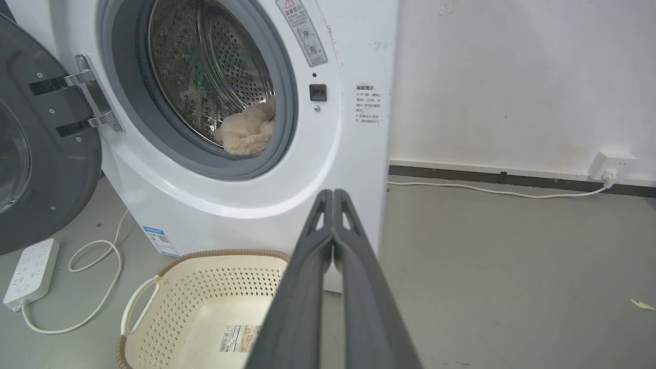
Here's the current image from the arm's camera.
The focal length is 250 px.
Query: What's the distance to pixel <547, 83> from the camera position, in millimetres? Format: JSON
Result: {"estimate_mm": 682}
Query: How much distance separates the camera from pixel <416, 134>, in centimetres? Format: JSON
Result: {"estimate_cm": 88.1}
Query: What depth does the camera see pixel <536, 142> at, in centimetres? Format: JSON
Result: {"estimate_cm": 77.7}
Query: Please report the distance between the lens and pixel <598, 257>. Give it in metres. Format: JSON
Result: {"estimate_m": 0.618}
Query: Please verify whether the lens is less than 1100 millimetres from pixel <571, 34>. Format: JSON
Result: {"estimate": true}
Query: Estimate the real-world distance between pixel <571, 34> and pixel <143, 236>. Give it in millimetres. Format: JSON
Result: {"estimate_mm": 1377}
